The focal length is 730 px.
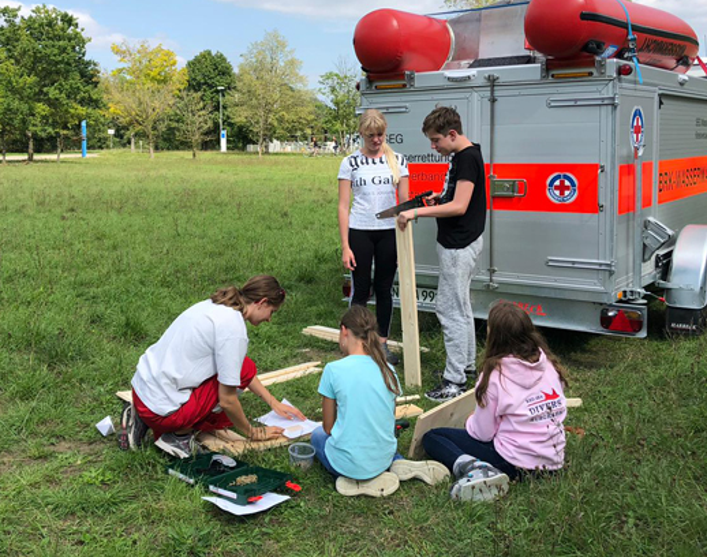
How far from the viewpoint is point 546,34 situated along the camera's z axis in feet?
17.7

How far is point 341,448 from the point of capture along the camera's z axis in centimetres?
395

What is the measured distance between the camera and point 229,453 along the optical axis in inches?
176

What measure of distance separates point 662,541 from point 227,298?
2.48 meters

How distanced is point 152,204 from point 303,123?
46599 millimetres

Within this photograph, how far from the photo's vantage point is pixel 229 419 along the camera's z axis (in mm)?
4575

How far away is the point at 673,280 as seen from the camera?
21.7 ft

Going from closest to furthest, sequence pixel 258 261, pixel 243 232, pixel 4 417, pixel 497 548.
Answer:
pixel 497 548 → pixel 4 417 → pixel 258 261 → pixel 243 232

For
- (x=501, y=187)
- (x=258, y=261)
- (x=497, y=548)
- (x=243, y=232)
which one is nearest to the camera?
(x=497, y=548)

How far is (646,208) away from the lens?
635cm

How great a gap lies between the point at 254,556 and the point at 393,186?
324 centimetres

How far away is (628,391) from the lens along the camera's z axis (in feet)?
18.3

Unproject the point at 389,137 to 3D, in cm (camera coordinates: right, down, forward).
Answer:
(32, -128, 661)

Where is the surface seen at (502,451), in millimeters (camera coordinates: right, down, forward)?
(784, 907, 3969)

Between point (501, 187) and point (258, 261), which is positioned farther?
point (258, 261)

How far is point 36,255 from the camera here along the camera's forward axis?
419 inches

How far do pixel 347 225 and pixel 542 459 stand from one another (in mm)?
2619

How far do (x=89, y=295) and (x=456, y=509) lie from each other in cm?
616

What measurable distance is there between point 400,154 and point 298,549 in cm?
371

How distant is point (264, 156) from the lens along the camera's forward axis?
179 feet

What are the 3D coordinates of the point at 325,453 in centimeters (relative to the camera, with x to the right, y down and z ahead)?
(-16, 96, 409)

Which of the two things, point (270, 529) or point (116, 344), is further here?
point (116, 344)

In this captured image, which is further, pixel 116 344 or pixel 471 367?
pixel 116 344
